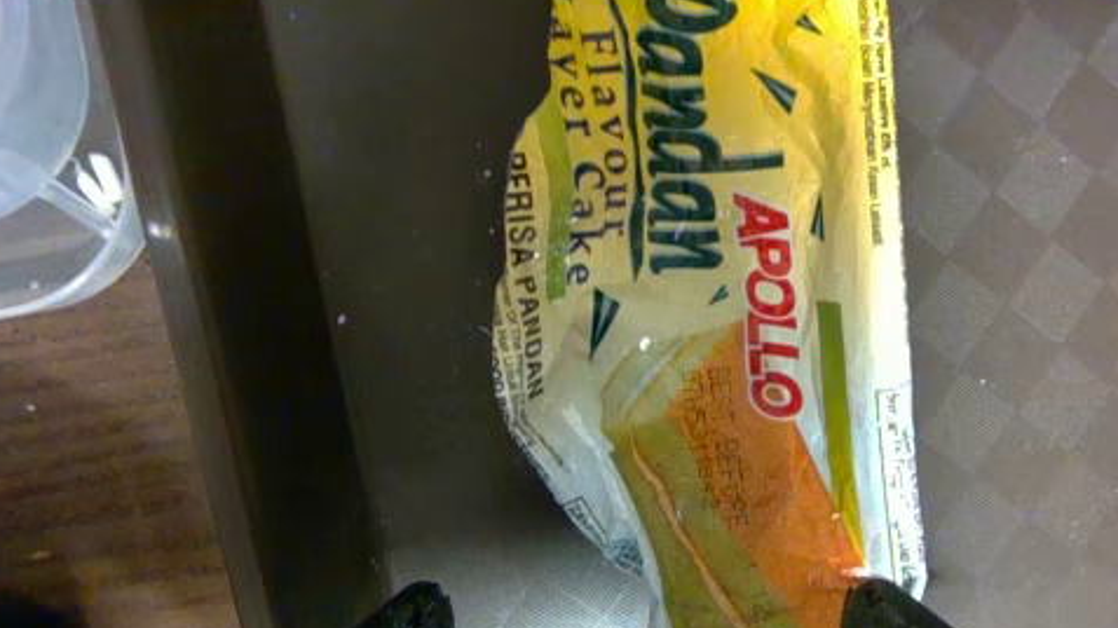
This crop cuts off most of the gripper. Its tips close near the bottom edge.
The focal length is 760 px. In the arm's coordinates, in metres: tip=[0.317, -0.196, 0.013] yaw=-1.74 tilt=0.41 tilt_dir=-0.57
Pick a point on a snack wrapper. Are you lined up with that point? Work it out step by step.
Snack wrapper: pixel (701, 326)
Spot straight below the gripper: (635, 622)
Offset right in the image ≈ 0.008 m
Offset up in the image ≈ 0.037 m
Image right, in the arm's axes = (cos(yaw), sin(yaw)) = (cos(-1.74), sin(-1.74)) = (-0.168, -0.986)
Image up, in the arm's axes = (-sin(yaw), cos(yaw)) = (0.986, -0.168)
Move = offset right × image right + offset up × image up = 0.008 × (-0.168, -0.986) + 0.037 × (0.986, -0.168) = (0.035, -0.014) m
New position = tip + move = (0.317, -0.196) + (0.035, -0.014) = (0.352, -0.210) m
Length of the move = √(0.035² + (-0.014)²) = 0.038 m
Lined up (within 0.02 m)? 0.038 ≥ 0.02, so no
